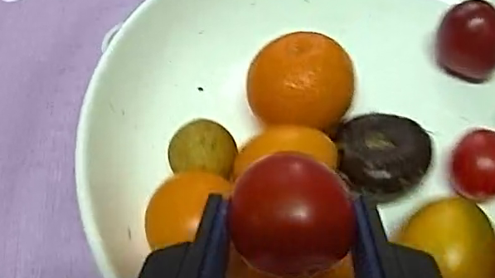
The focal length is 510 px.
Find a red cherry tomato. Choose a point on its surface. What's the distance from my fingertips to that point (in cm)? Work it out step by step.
Where the fingertips would meet: at (286, 210), depth ≈ 13.1 cm
Red cherry tomato: at (289, 208), depth ≈ 10.6 cm
Forward = object depth - fingertip depth = 10.6 - 13.1 = -2.5 cm
Right of the fingertips ≈ 0.1 cm
Down from the fingertips ≈ -0.7 cm
Straight-line distance = sqrt(forward^2 + right^2 + down^2) = sqrt((-2.5)^2 + 0.1^2 + (-0.7)^2) = 2.6 cm
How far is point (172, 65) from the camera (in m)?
0.230
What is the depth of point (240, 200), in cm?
11.1
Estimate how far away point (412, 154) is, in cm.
19.3
